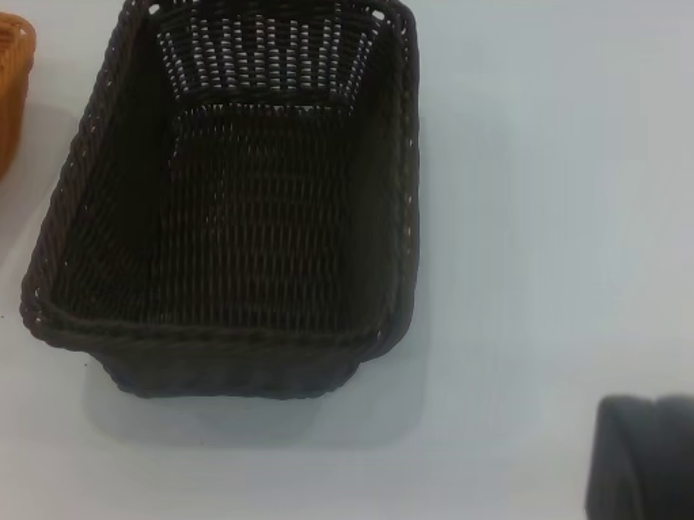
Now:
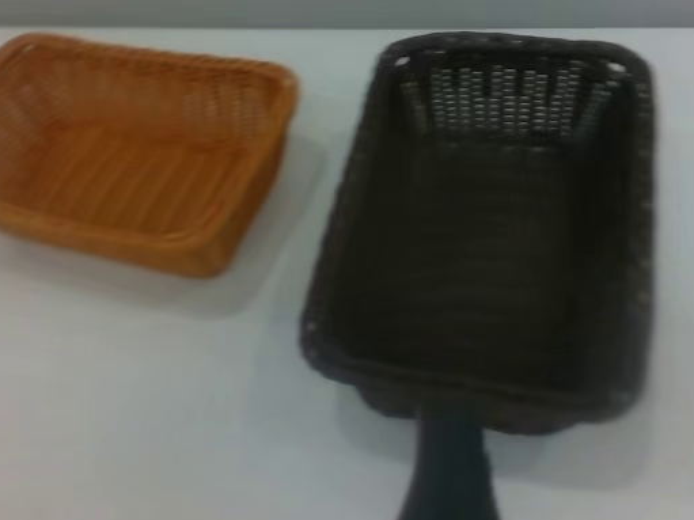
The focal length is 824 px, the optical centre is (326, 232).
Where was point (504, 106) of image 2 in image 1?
[269, 61]
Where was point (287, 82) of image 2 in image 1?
[20, 33]
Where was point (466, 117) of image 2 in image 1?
[230, 74]
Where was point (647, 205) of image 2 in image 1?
[409, 144]
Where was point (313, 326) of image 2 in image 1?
[39, 291]
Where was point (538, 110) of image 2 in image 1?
[305, 65]
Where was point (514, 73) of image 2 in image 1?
[275, 24]
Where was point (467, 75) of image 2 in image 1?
[227, 26]
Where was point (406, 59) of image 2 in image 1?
[156, 6]
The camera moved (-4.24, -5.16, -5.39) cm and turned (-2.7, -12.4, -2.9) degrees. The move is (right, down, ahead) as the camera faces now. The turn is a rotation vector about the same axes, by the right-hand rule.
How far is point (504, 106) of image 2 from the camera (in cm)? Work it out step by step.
Same point in image 1: (269, 61)
Lens distortion: small
Without the rotation = (269, 61) rotated by (2.7, 12.4, 2.9) degrees = (459, 20)
Parallax in y = 20 - 106 = -86 px
Pixels from centre = 20 - 232 = -212 px
Depth = (focal length · move down - pixels from centre · move ahead) / parallax = (824 · (-5.16) - (-212) · (-5.39)) / (-86) = (-4251.84 - 1142.68) / (-86) = -5394.52 / (-86) = 62.7 cm
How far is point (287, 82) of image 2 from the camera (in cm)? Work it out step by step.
Same point in image 1: (20, 33)
Lens distortion: small
Without the rotation = (20, 33) rotated by (2.7, 12.4, 2.9) degrees = (219, -7)
Parallax in y = -7 - 82 = -89 px
Pixels from centre = -7 - 232 = -239 px
Depth = (focal length · move down - pixels from centre · move ahead) / parallax = (824 · (-5.16) - (-239) · (-5.39)) / (-89) = (-4251.84 - 1288.21) / (-89) = -5540.05 / (-89) = 62.2 cm
